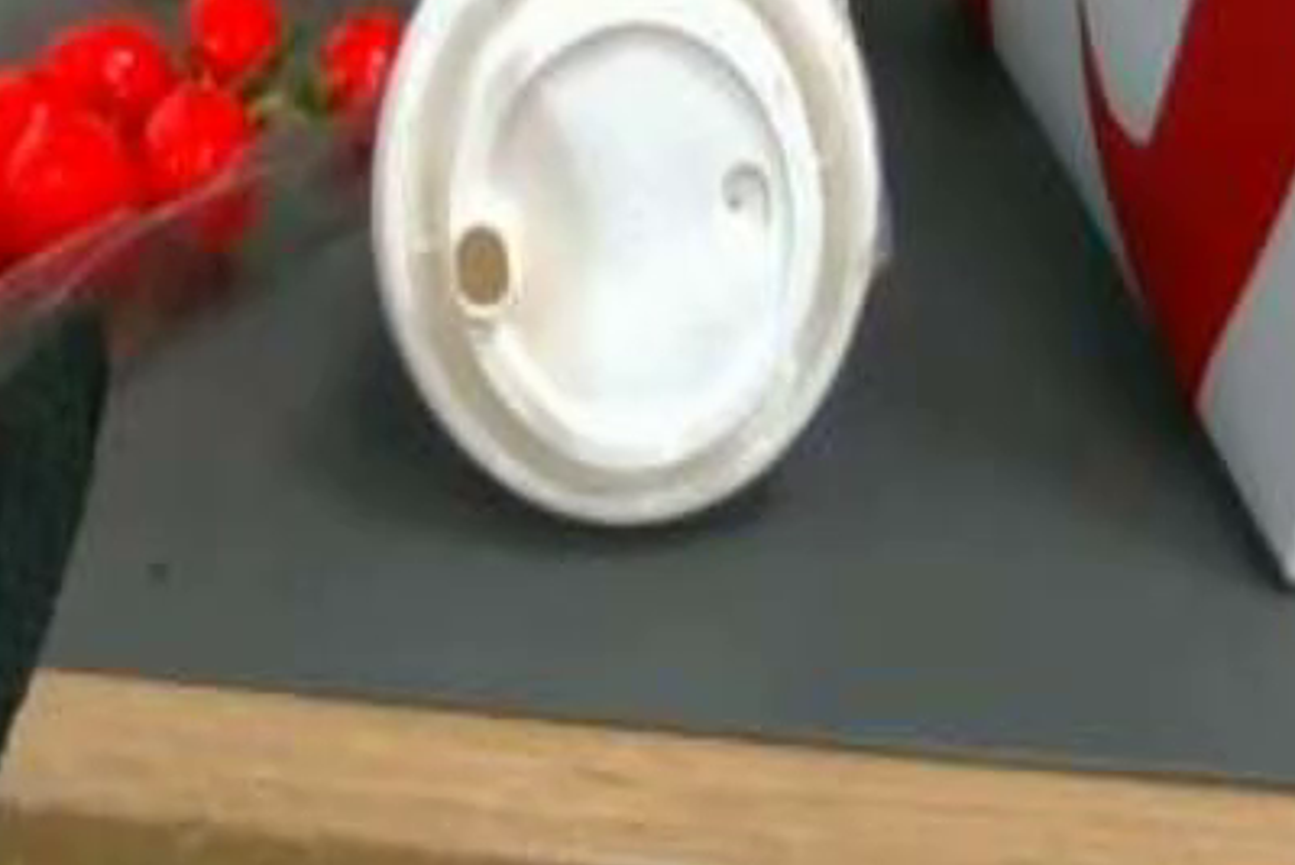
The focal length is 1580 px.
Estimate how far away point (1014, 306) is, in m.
0.371
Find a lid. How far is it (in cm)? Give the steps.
Location: (626, 186)
Edge pixels: (370, 194), (885, 194)
Span in the image = 885 - 370 = 515 px
True span ≈ 9.6 cm
Distance = focal length * true span / span in the image = 1580 * 9.6 / 515 = 29.5 cm
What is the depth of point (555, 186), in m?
0.290
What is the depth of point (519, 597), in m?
0.284
